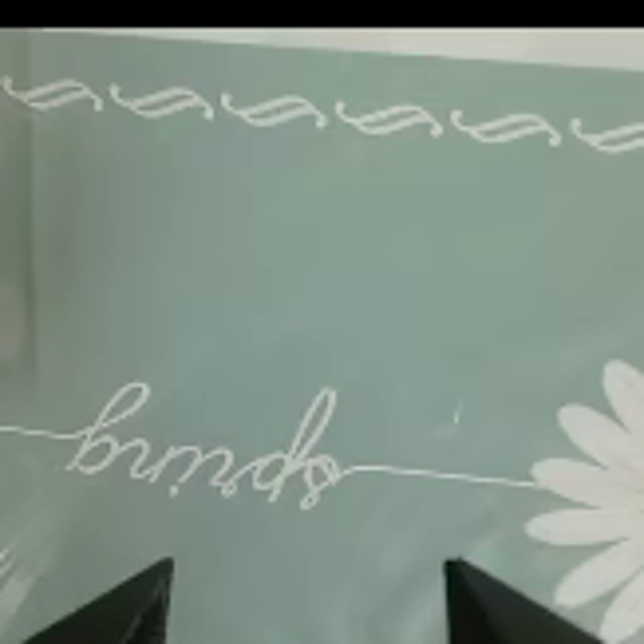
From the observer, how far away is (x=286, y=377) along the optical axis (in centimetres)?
31.1

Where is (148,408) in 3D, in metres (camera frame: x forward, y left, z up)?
(0.320, 0.062, -0.031)

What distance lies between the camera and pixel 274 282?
0.304 m

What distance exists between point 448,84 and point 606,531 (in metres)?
0.157

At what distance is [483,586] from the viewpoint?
0.572 feet

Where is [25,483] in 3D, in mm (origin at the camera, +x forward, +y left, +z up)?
(333, 111, -61)

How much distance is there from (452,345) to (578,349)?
4.0cm

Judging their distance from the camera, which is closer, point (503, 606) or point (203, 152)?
point (503, 606)

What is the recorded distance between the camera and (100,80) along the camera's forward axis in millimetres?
296

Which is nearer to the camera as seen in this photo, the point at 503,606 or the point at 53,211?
the point at 503,606

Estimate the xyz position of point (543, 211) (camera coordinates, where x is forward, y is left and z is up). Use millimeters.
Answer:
(289, -69, 34)

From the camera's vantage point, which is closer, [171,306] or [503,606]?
[503,606]

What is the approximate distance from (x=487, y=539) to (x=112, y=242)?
0.542 feet

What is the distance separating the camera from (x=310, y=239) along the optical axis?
299mm

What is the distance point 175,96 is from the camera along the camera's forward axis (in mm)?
294

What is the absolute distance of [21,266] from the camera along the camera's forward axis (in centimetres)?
31.3

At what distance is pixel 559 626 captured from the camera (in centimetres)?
15.4

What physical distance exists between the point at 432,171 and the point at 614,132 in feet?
0.181

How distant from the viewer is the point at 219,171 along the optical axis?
298mm

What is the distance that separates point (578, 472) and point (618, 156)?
0.103m

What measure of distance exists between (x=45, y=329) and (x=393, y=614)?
162 mm
